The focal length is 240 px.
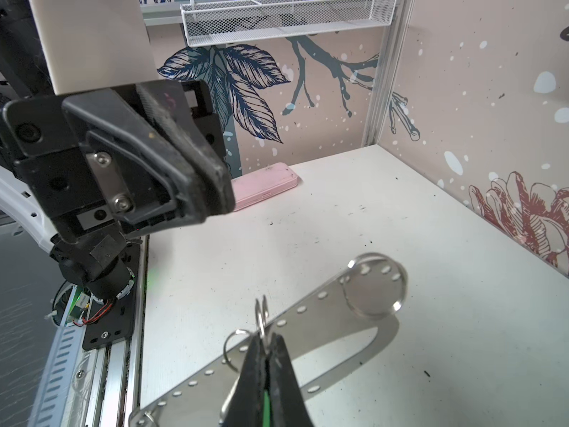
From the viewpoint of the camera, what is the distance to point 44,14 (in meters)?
0.090

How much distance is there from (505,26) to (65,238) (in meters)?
0.726

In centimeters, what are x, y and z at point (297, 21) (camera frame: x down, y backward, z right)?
(-40.4, -53.6, 2.8)

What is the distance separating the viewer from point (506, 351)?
0.368 metres

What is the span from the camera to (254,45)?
1.868 feet

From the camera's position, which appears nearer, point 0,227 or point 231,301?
point 231,301

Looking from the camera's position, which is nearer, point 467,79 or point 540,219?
point 540,219

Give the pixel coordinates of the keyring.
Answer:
(376,288)

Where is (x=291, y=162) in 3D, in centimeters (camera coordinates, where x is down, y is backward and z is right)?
(-16.2, -80.6, 2.1)

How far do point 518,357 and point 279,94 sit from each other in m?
0.672

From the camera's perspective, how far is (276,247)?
1.643 ft

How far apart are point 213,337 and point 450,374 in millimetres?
338

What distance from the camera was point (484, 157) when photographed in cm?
56.5

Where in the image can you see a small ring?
(261,317)

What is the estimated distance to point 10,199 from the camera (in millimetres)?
277

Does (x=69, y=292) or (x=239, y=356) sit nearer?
(x=239, y=356)

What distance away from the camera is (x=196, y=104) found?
145mm

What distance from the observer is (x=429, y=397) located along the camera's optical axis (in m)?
0.326

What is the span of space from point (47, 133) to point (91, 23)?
0.167 ft
